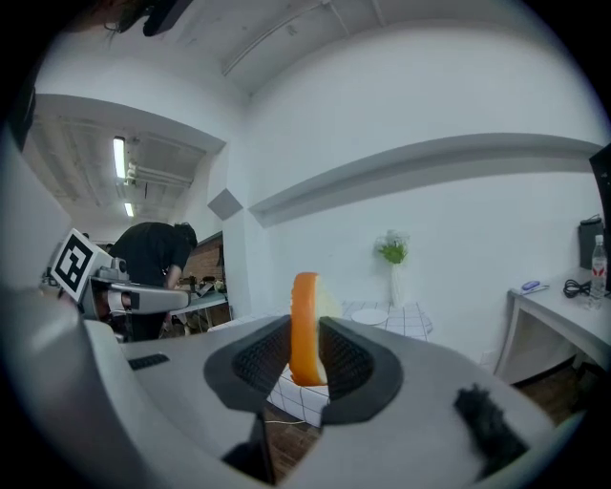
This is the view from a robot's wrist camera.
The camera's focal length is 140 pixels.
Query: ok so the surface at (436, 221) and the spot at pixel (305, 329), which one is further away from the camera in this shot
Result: The surface at (436, 221)
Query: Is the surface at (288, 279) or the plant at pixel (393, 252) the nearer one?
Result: The plant at pixel (393, 252)
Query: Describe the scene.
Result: A dark two-fingered gripper holds an orange and pale item in a white-walled room. Ahead is a table with a checked cloth, a plate and some greenery, with a white desk to the right. On the left, a person in dark clothes leans over a work surface.
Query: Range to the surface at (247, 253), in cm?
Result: 97.7 centimetres
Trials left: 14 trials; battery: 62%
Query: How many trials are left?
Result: There are 14 trials left.
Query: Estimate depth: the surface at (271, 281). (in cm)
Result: 108.5 centimetres
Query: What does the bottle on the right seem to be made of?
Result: It seems to be made of clear plastic.
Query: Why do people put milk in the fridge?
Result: The cold slows the growth of bacteria, so the milk stays fresh longer.
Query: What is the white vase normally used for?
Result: It is normally used for holding flowers or cut greenery.
